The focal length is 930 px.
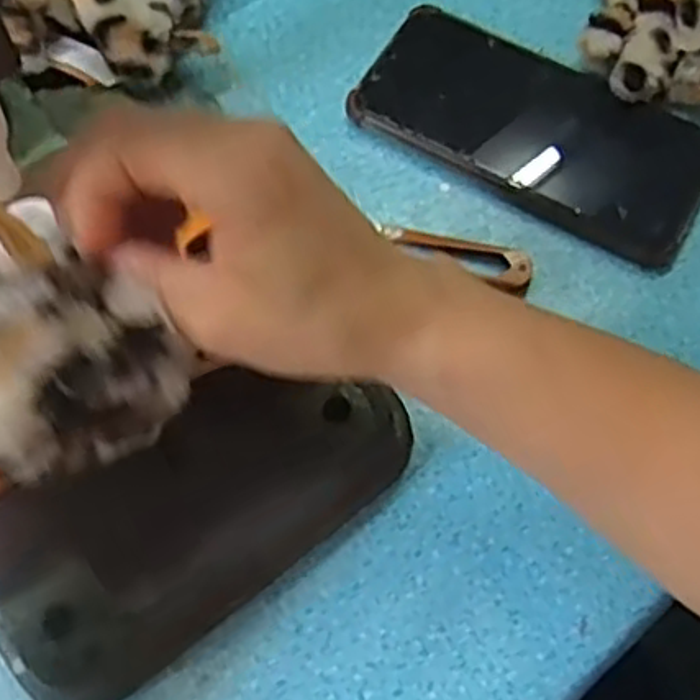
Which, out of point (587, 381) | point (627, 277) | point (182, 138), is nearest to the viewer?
point (182, 138)

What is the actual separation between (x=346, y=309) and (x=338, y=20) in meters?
0.258

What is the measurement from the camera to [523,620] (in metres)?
0.356

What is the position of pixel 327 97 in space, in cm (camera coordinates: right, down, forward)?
(-1.0, -12.5, 45.3)

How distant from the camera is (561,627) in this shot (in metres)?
0.354

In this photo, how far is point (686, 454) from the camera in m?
0.293

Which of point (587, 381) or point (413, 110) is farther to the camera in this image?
point (413, 110)

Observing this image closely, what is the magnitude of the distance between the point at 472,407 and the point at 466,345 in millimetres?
23

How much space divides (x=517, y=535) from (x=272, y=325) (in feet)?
0.507

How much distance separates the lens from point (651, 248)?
0.403 m

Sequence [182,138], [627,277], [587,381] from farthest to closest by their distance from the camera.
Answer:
1. [627,277]
2. [587,381]
3. [182,138]

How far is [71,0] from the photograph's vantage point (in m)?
0.412

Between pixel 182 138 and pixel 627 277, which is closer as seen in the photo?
pixel 182 138

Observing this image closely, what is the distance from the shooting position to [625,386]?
29.7cm

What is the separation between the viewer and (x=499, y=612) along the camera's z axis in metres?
0.357

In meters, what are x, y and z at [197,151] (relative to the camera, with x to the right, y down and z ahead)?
(-0.041, -0.054, 0.253)

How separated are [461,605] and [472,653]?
17mm

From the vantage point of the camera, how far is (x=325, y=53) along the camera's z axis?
0.464m

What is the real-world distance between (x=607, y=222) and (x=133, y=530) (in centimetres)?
23.6

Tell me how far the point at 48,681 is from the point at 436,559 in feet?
0.466

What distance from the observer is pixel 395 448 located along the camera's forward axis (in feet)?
1.221

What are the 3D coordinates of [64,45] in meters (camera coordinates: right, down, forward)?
(-0.131, -0.142, 0.435)
